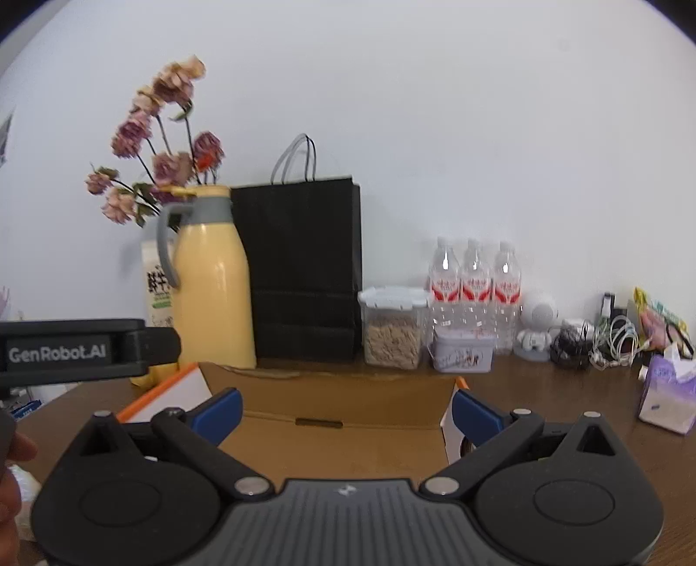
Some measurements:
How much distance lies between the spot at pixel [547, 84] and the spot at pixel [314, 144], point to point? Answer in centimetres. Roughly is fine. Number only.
56
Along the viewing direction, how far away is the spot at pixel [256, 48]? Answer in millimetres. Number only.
566
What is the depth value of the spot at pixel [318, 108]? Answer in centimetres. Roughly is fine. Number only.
59
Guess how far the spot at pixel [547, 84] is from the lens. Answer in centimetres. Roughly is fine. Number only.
48
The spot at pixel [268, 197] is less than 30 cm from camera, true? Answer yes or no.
No
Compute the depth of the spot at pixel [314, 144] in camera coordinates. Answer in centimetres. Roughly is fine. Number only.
61
